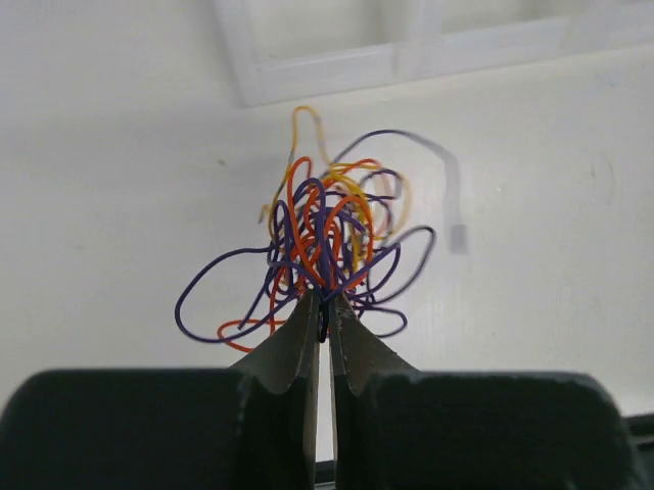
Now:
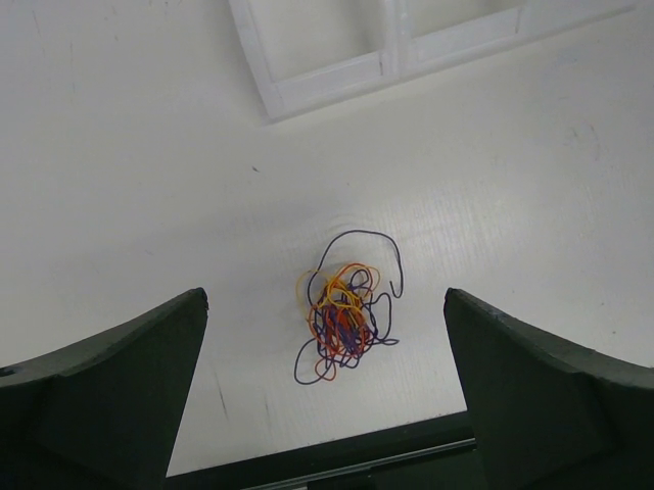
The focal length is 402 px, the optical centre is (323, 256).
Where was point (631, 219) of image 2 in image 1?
[625, 271]
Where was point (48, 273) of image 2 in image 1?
out of view
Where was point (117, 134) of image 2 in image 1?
[40, 89]
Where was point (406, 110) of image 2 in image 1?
[413, 115]
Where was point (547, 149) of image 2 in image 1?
[559, 185]
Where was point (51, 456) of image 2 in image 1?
on the gripper
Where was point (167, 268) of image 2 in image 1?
[104, 268]
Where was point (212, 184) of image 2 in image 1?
[166, 173]
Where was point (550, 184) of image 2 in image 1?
[554, 223]
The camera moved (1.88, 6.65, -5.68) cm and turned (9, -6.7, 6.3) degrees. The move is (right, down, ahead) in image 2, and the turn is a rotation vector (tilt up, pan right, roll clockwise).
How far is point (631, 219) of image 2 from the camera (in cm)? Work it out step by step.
In image 1: (625, 271)
Lens distortion: too large to triangulate
Depth ≈ 36.2 cm
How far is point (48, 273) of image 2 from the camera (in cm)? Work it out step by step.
In image 1: out of view, so can't triangulate
Depth ≈ 39.7 cm
